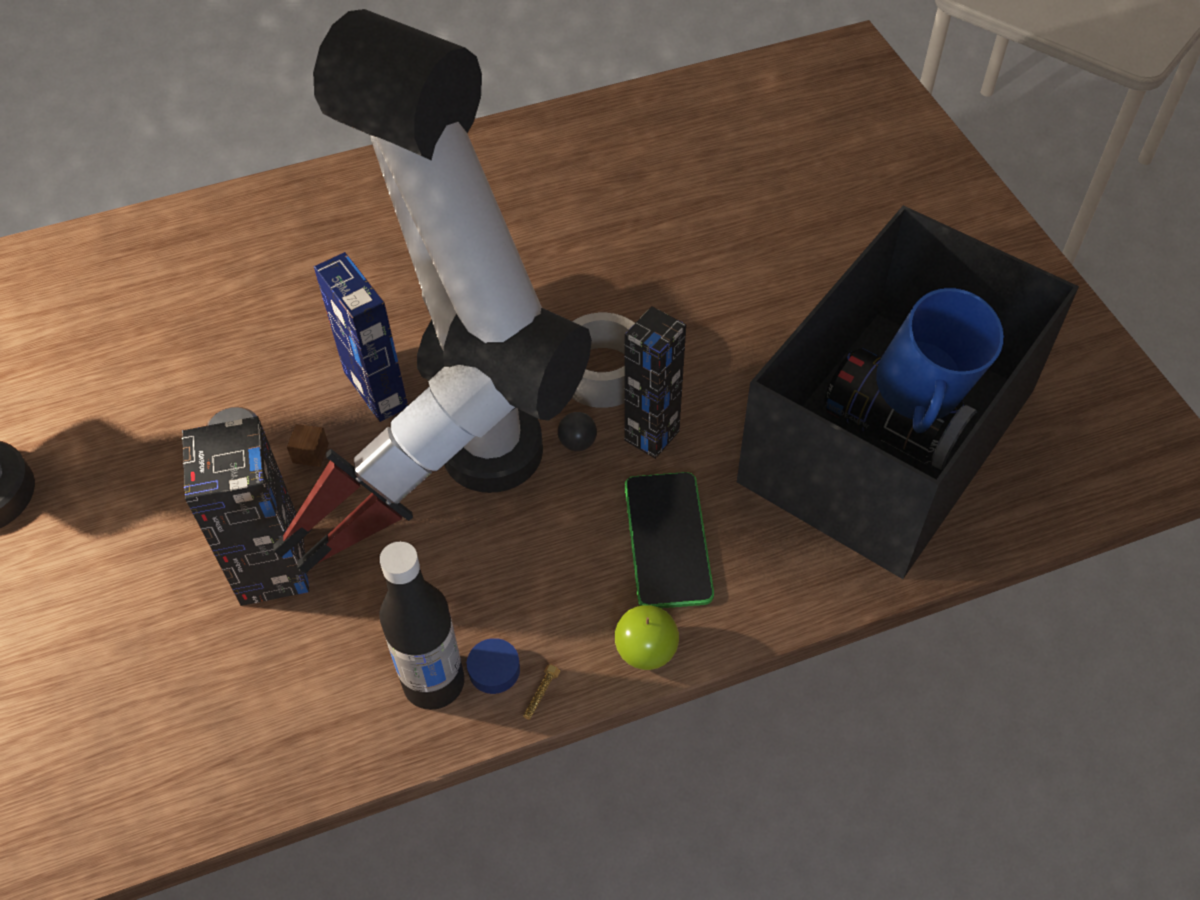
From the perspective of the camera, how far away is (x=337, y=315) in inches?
50.63

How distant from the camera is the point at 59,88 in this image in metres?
2.874

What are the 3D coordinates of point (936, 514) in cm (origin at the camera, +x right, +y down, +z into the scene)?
(32.8, 6.3, 120.5)

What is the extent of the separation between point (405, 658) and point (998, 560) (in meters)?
0.605

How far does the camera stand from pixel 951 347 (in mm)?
1273

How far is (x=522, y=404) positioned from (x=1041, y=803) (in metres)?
1.271

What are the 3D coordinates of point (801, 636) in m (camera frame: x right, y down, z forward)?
(0.197, 0.183, 1.209)

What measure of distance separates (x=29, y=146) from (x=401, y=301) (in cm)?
172.3

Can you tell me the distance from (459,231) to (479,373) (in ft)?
0.389

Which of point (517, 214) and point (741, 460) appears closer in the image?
point (741, 460)

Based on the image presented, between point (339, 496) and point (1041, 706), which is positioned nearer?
point (339, 496)

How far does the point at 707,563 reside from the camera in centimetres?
124.9

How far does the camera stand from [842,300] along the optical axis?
1.290 m

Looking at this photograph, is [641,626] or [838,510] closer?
[641,626]

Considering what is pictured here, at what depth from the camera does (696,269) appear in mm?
1499

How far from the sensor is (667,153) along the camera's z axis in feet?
5.320

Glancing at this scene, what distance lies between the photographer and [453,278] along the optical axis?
0.947m
